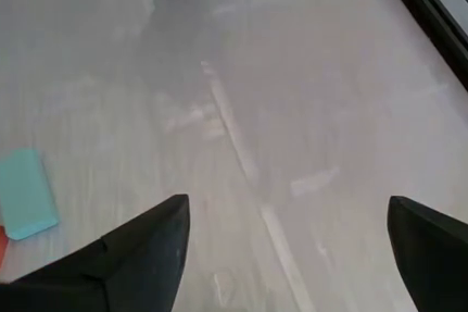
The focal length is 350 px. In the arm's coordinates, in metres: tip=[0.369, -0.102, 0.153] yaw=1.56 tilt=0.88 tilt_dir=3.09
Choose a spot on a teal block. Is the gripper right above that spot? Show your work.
Teal block: pixel (25, 196)
Spot straight below the gripper: (254, 293)
Error right in the picture ≈ -0.164 m
Error up in the picture ≈ 0.058 m
Picture right, in the arm's axes = (cos(yaw), sin(yaw)) = (cos(1.56), sin(1.56)) = (0.011, 1.000)
Picture up, in the arm's axes = (-sin(yaw), cos(yaw)) = (-1.000, 0.011)
Move = error right × picture right + error up × picture up = -0.164 × (0.011, 1.000) + 0.058 × (-1.000, 0.011) = (-0.060, -0.163) m
New position = tip + move = (0.369, -0.102) + (-0.060, -0.163) = (0.309, -0.265) m
Length of the move = √((-0.060)² + (-0.163)²) = 0.174 m
Lined up (within 0.02 m)? 0.174 ≥ 0.02, so no
